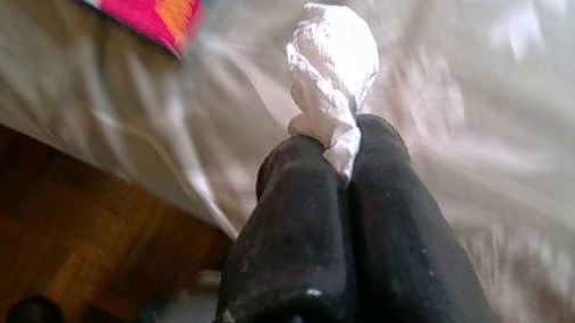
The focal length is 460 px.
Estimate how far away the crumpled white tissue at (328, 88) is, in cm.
9.3
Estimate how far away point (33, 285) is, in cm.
80.8
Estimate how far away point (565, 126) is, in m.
0.264
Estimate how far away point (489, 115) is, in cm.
25.8
